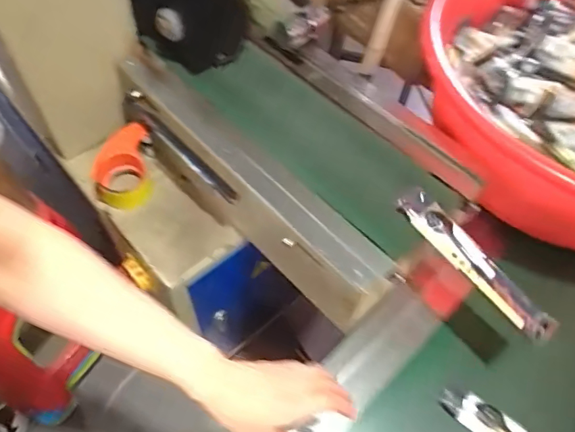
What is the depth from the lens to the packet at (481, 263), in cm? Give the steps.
Edges: (404, 194), (550, 338)
True span parallel to the image plane ≈ 27.0 cm
Span in pixels = √((550 - 404)² + (338 - 194)²) = 205 px
Focal length ≈ 460 px
Depth = focal length · true span / span in pixels = 460 · 27.0 / 205 = 60.6 cm
